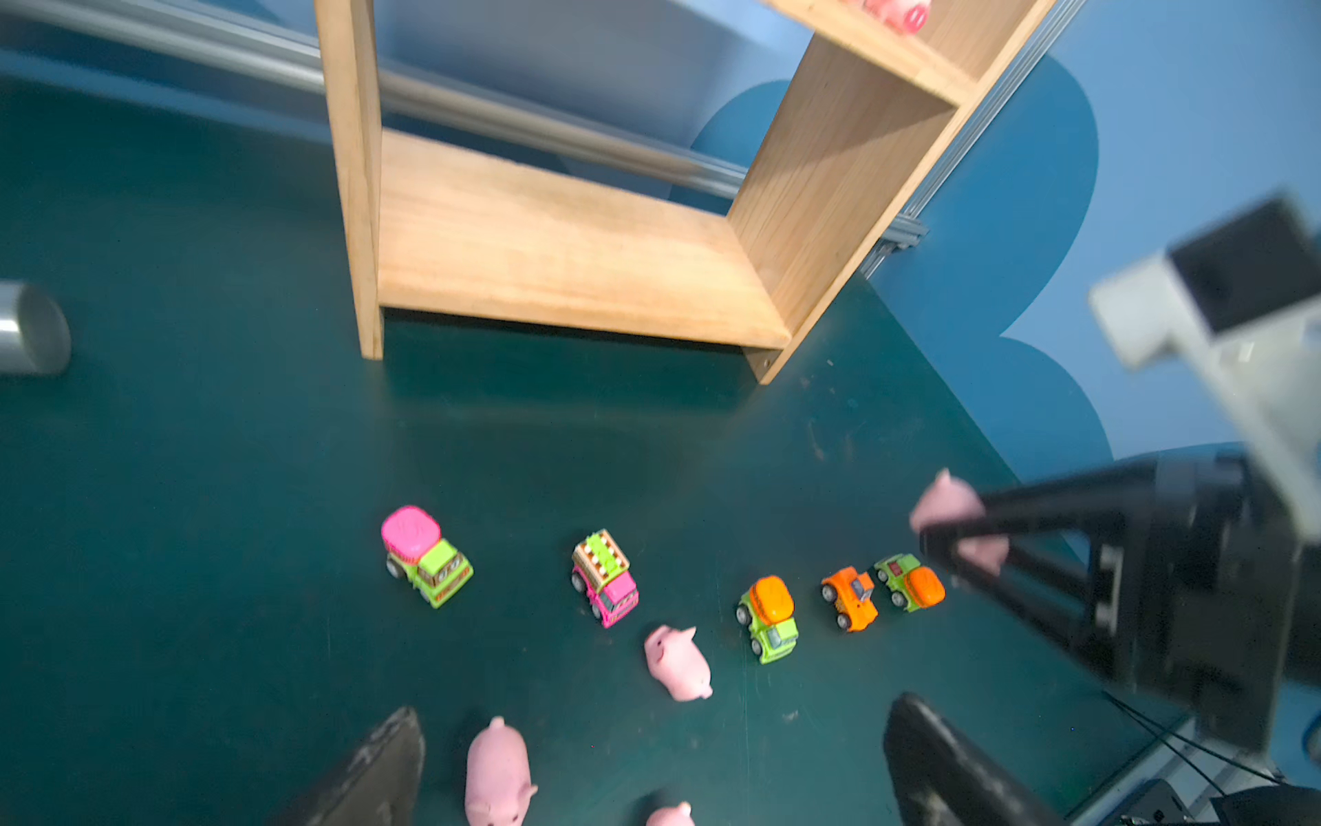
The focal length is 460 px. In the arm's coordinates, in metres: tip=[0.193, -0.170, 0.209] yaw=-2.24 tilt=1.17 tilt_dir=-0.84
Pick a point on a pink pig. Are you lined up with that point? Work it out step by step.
Pink pig: at (502, 789)
Where the gripper would land, going straight down: (511, 799)
Gap right in the picture ≈ -0.005 m
Gap up in the picture ≈ 0.003 m
Picture right, in the arm's axes = (cos(yaw), sin(yaw)) = (cos(-2.24), sin(-2.24)) = (-0.620, -0.784)
Picture up, in the arm's axes = (-sin(yaw), cos(yaw)) = (0.784, -0.620)
Move = gap right * picture right + gap up * picture up = -0.005 * (-0.620, -0.784) + 0.003 * (0.784, -0.620) = (0.005, 0.002) m
Target = tip + move = (0.193, -0.170) + (0.005, 0.002) = (0.198, -0.168) m
Length of the move = sqrt(0.005^2 + 0.002^2) = 0.005 m
Lined up (within 0.02 m)? 0.005 < 0.02, so yes
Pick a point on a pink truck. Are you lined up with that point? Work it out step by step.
Pink truck: at (598, 577)
Where the gripper would land, going straight down: (511, 799)
Gap right in the picture ≈ 0.035 m
Gap up in the picture ≈ 0.107 m
Picture right, in the arm's axes = (cos(yaw), sin(yaw)) = (cos(-2.24), sin(-2.24)) = (-0.620, -0.784)
Picture up, in the arm's axes = (-sin(yaw), cos(yaw)) = (0.784, -0.620)
Move = gap right * picture right + gap up * picture up = 0.035 * (-0.620, -0.784) + 0.107 * (0.784, -0.620) = (0.062, -0.094) m
Target = tip + move = (0.193, -0.170) + (0.062, -0.094) = (0.255, -0.264) m
Length of the move = sqrt(0.062^2 + (-0.094)^2) = 0.113 m
Lined up (within 0.02 m)? 0.113 >= 0.02, so no
